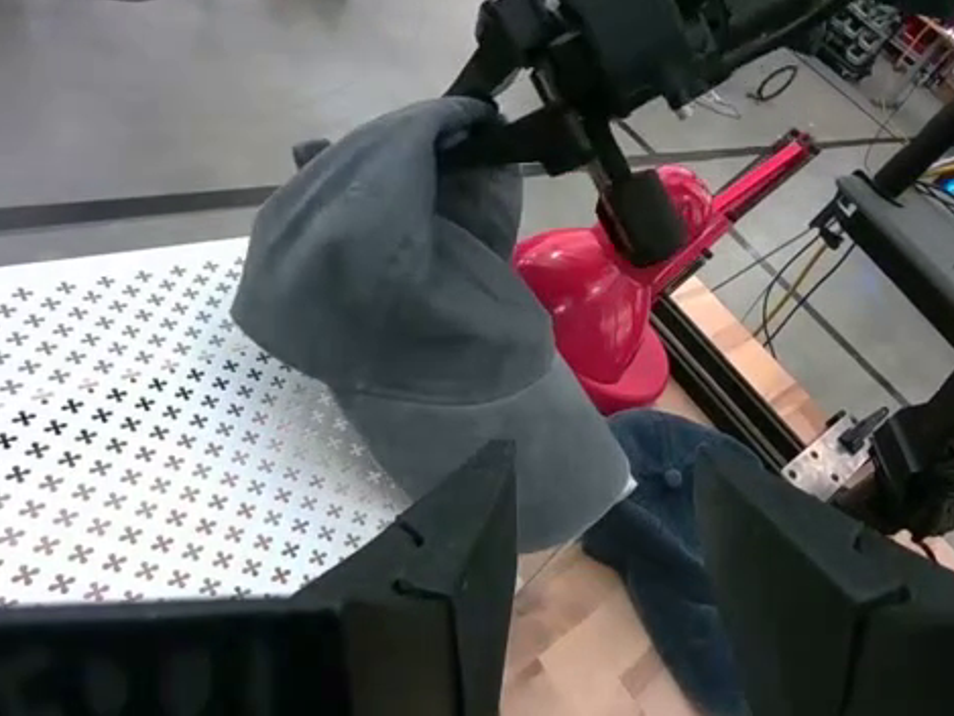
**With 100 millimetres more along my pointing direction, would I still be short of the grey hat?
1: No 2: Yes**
2

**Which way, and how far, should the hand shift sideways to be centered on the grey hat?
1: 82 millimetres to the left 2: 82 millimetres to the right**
1

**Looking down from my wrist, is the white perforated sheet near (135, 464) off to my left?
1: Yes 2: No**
1

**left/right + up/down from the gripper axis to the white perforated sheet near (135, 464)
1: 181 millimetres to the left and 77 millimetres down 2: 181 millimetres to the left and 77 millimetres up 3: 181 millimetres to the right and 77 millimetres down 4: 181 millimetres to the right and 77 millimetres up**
1

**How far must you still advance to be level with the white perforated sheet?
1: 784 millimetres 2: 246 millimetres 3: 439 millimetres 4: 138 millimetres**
4

